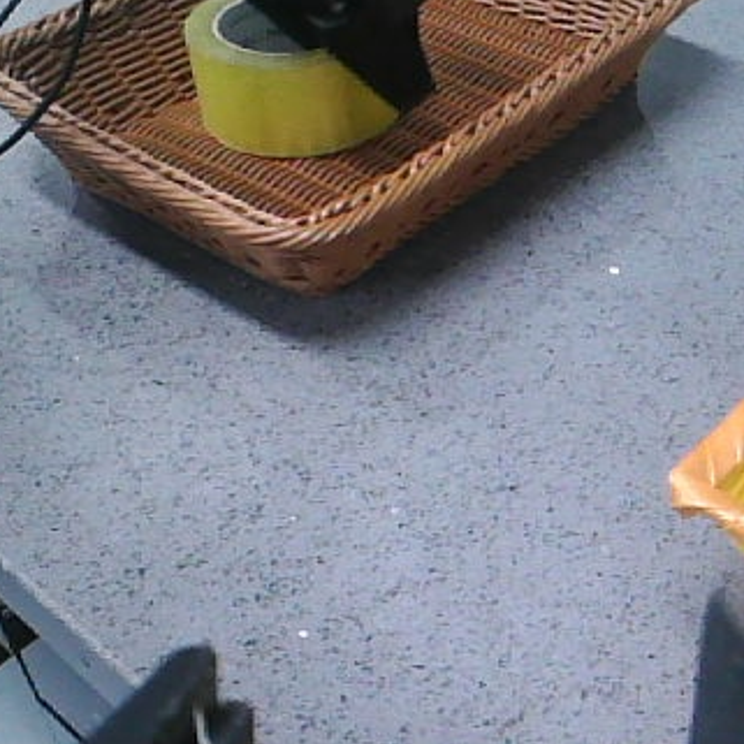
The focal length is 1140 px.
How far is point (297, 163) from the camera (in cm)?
58.4
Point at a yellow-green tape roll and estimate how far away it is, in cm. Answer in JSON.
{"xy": [276, 98], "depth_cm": 56.1}
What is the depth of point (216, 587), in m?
0.408
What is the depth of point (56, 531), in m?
0.427
